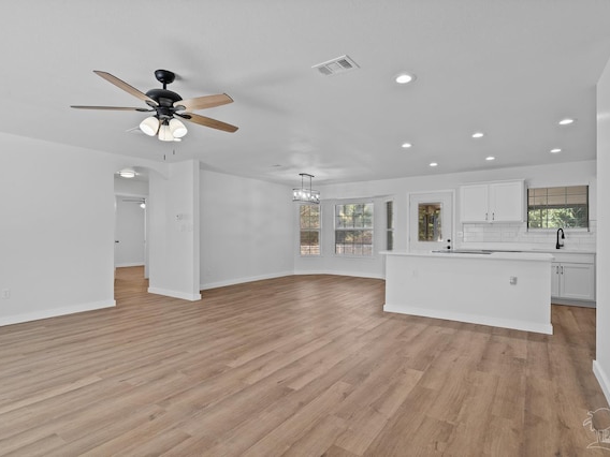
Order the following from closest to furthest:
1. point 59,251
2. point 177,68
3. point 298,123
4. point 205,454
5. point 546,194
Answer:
point 205,454, point 177,68, point 298,123, point 59,251, point 546,194

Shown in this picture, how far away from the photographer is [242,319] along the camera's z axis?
4.72 metres

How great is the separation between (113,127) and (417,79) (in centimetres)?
363

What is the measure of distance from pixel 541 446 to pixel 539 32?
8.43 feet

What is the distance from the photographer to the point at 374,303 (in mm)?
5655

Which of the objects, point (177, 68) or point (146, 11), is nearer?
point (146, 11)

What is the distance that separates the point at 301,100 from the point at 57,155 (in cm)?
408

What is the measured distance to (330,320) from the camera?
15.1ft

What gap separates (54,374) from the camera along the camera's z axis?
3.00 m

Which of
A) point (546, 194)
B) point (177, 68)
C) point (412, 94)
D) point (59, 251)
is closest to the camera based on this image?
point (177, 68)

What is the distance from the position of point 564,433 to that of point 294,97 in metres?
3.30

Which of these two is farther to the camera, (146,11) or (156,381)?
(156,381)

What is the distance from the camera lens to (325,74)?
269 centimetres

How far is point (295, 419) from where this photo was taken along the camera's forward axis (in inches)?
86.1

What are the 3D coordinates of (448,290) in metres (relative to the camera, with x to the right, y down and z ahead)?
(2.04, 0.88, 4.54)

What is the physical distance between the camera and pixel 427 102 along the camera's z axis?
10.7ft

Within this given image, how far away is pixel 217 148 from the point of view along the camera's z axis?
17.2 ft

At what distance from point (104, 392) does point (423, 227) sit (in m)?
6.67

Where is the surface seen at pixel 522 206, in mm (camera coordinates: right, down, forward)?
(4094, -413, 5964)

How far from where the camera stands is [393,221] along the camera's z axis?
26.3 ft

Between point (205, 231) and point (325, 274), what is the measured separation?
12.2 ft

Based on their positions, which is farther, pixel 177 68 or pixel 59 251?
pixel 59 251

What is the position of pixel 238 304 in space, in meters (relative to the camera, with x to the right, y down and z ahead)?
(-1.13, 1.31, 5.70)
